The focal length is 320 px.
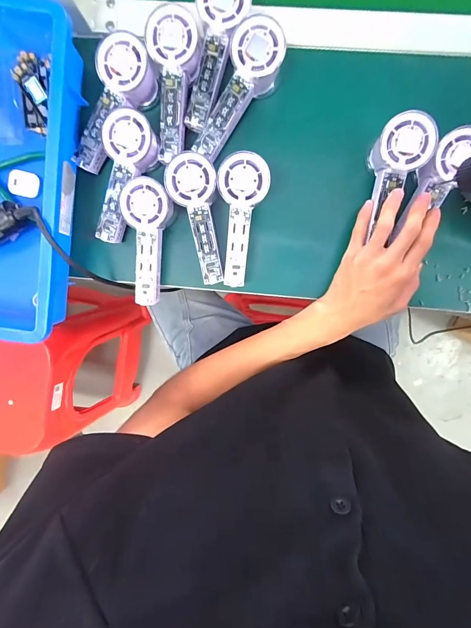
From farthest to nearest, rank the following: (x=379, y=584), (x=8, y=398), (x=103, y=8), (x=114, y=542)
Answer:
(x=8, y=398), (x=103, y=8), (x=114, y=542), (x=379, y=584)

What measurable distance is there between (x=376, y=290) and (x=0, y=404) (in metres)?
0.831

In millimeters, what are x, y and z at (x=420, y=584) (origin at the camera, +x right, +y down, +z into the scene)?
(92, 135, 162)

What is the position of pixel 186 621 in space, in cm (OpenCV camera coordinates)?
(-2.4, 14.9, 15.5)

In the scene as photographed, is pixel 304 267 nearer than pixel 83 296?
Yes

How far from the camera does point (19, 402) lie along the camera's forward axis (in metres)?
0.733

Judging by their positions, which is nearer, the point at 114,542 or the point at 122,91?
the point at 114,542

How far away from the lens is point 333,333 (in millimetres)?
396

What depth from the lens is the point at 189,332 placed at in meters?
0.601

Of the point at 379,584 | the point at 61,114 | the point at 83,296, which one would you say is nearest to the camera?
the point at 379,584

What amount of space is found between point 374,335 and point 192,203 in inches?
15.61

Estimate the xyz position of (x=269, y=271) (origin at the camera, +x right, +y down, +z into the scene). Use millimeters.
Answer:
(45, -57, 438)

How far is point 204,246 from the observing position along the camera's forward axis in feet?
1.298

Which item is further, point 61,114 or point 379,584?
point 61,114

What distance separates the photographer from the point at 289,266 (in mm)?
441

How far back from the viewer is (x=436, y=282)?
42.3 centimetres

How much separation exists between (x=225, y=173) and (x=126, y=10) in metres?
0.255

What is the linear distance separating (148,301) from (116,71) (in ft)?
0.853

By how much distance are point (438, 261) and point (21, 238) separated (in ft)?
1.814

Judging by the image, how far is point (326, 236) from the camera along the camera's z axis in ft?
1.429

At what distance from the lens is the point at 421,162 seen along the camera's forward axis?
1.172 feet

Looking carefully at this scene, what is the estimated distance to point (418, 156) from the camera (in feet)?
1.170

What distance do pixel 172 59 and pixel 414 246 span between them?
33.7cm
